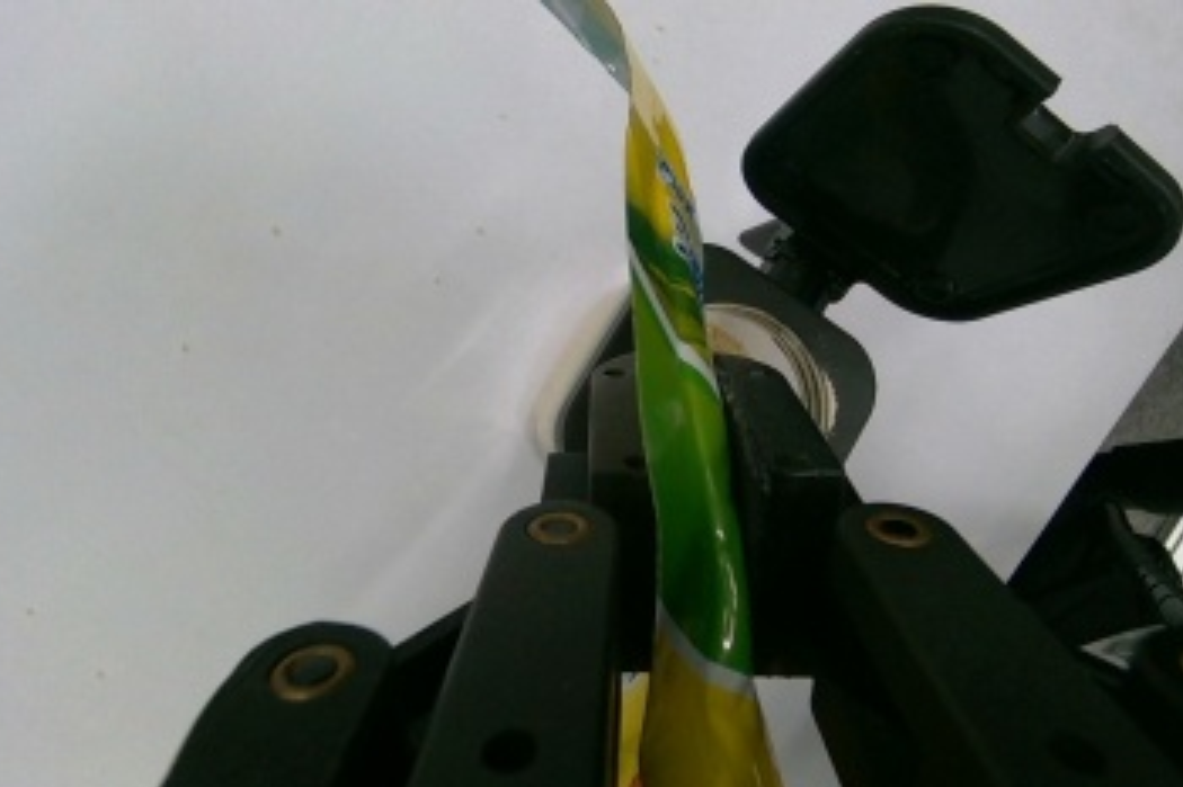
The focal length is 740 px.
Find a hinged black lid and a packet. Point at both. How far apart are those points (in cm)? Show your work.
Hinged black lid: at (958, 160), depth ≈ 14.6 cm
Packet: at (687, 457), depth ≈ 8.6 cm
Offset in the image plane ≈ 8.2 cm
Depth offset = 14.6 - 8.6 = 6.0 cm
Distance = sqrt(offset in the image plane^2 + depth offset^2) = sqrt(8.2^2 + 6.0^2) = 10.2 cm
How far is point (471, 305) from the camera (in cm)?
26.0
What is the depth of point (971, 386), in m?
0.31
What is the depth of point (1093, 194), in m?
0.14
